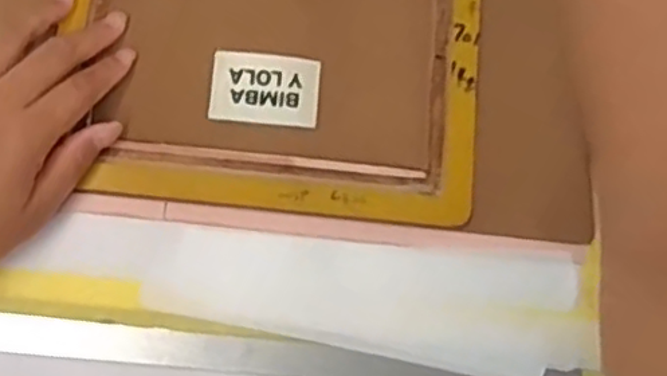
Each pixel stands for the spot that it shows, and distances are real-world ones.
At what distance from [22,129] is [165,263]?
101 mm

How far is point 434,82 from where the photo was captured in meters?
0.431

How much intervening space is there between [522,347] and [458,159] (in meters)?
0.102

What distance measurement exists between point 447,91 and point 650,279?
0.185 m

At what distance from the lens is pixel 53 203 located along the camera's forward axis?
373 millimetres

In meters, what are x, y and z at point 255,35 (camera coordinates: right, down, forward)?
(-0.044, -0.085, 0.428)

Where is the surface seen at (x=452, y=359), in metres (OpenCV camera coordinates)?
(0.060, 0.089, 0.403)

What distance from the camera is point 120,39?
0.411 m

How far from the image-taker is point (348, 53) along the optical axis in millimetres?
431

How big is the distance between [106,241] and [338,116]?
0.141 m

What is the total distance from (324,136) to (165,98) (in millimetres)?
89

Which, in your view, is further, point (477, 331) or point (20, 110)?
point (477, 331)

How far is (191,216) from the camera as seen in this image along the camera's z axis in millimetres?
398

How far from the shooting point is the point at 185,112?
0.412m

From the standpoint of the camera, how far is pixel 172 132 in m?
0.408

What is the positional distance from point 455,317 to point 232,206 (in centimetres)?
12.9

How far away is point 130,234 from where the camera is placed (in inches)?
15.50

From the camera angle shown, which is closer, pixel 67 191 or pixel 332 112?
pixel 67 191

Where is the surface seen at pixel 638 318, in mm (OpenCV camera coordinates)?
(102, 45, 273)

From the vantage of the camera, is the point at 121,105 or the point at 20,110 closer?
the point at 20,110

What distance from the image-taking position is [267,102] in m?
0.417
